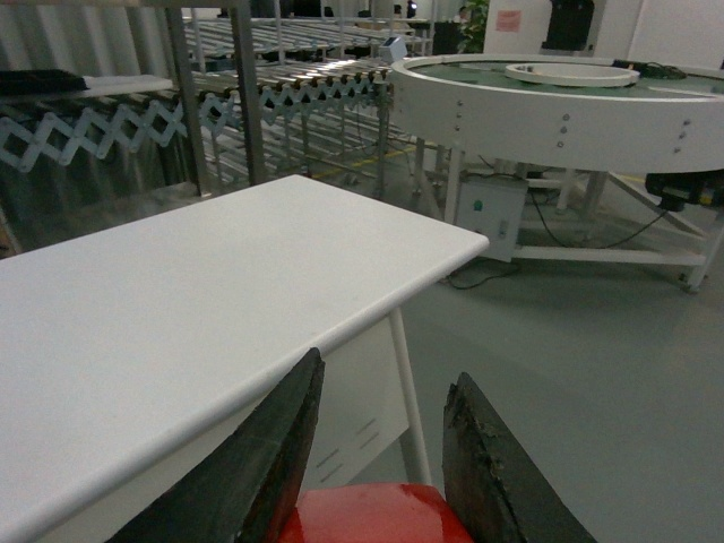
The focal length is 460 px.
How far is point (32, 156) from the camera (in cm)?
145.9
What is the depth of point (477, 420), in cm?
8.1
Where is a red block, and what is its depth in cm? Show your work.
Pixel: (375, 514)
Edges: (294, 513), (453, 513)
Span in the image = 453 - 294 = 159 px
Actual span ≈ 2.7 cm
Distance = focal length * actual span / span in the image = 460 * 2.7 / 159 = 7.8 cm
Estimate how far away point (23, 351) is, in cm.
49.4
